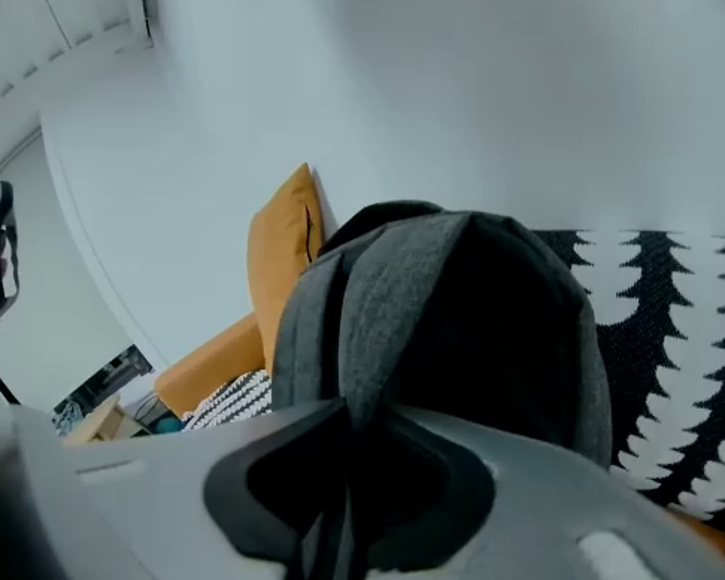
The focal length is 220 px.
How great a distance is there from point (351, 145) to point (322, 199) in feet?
0.446

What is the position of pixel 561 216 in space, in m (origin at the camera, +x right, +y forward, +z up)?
(0.173, 0.155, 0.064)

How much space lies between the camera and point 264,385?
608mm

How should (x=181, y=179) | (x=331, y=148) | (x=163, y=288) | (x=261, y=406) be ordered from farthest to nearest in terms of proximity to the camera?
(x=163, y=288)
(x=181, y=179)
(x=261, y=406)
(x=331, y=148)

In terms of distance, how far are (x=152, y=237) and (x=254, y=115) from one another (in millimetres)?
1159

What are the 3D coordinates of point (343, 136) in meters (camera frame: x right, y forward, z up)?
(-0.025, 0.276, 0.212)

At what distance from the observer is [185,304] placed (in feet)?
3.874

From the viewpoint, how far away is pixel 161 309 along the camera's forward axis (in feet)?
3.643

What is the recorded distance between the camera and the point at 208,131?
69.6 centimetres

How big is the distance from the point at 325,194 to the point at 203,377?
696 mm

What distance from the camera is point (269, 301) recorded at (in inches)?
19.55

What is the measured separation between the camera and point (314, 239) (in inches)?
15.69

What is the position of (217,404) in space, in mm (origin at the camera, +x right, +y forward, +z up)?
(-464, 597, -368)

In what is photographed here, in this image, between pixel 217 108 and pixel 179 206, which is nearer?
pixel 217 108

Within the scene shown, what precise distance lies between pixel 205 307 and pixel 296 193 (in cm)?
111.2

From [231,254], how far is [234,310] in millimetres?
314

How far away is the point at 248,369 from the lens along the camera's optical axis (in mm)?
691

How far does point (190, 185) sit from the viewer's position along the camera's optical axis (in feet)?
2.903

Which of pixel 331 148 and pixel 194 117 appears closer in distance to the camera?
pixel 331 148

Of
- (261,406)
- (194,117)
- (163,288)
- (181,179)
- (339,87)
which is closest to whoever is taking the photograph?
(339,87)

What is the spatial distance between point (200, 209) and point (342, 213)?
946 millimetres

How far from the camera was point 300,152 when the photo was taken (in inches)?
14.29

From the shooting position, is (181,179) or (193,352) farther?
(181,179)
